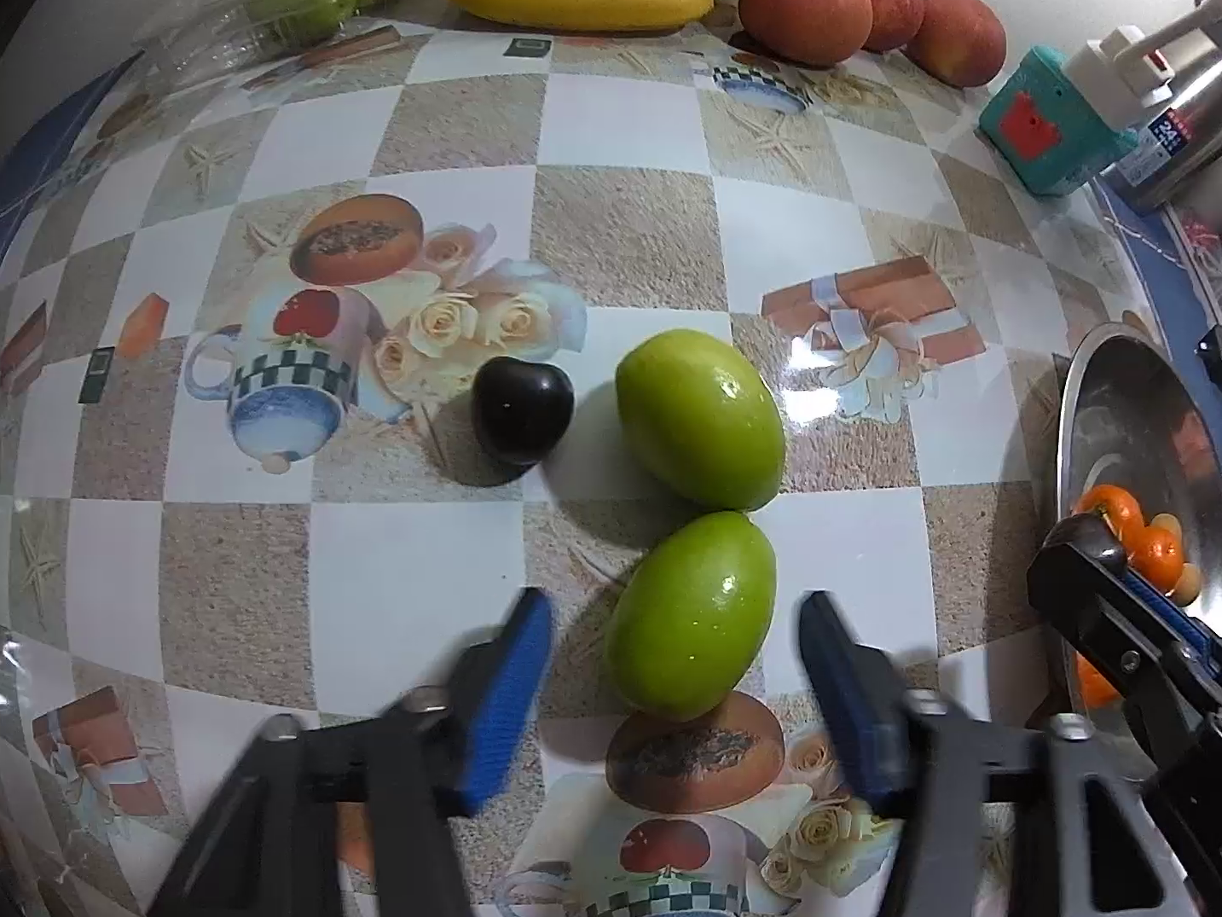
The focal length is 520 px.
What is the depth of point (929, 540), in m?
0.17
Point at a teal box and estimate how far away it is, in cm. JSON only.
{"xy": [1046, 130], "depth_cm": 21.3}
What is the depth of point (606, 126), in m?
0.18
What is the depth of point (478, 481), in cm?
14.3
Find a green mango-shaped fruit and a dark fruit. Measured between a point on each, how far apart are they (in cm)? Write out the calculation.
Green mango-shaped fruit: pixel (692, 615), depth ~ 11.4 cm
Dark fruit: pixel (521, 403), depth ~ 12.9 cm
Gap in the image plane ~ 6.5 cm
Depth gap = 12.9 - 11.4 = 1.5 cm
Straight-line distance = sqrt(gap in the image plane**2 + depth gap**2) = sqrt(6.5**2 + 1.5**2) = 6.7 cm
